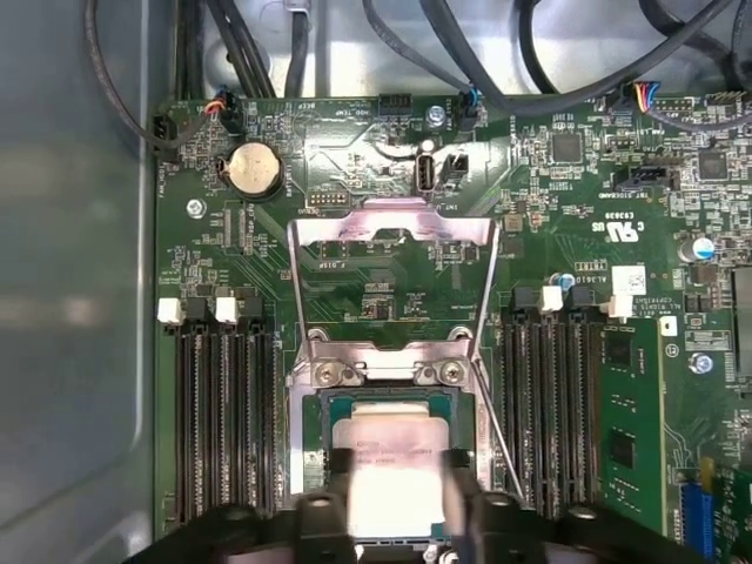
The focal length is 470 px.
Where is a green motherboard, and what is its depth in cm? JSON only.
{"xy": [617, 369], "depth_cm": 16.2}
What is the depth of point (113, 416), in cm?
15.6
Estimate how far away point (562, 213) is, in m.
0.18
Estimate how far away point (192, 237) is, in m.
0.18
